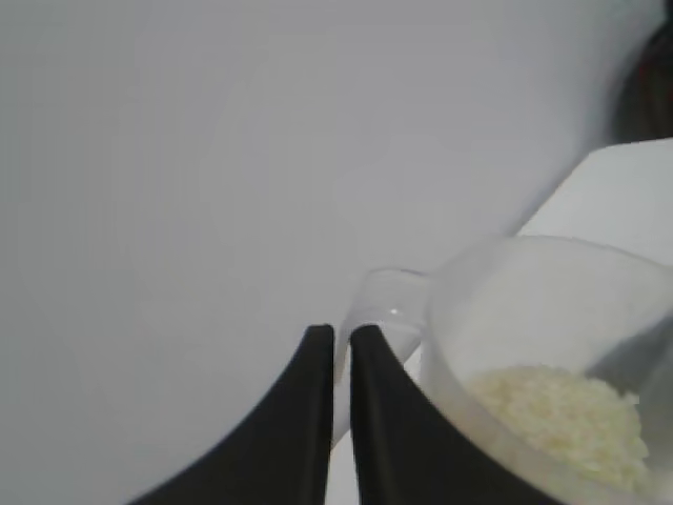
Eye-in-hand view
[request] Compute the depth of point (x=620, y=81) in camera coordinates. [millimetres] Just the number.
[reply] 1133
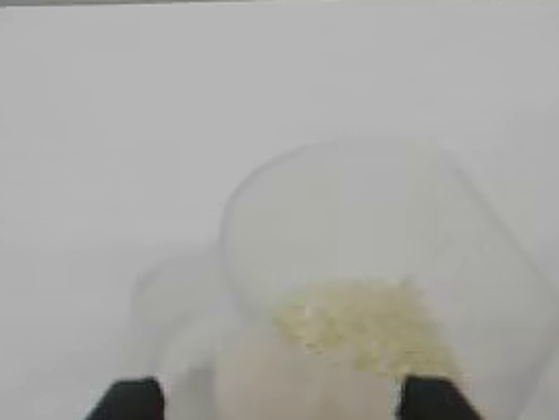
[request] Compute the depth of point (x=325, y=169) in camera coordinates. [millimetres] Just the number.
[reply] 344
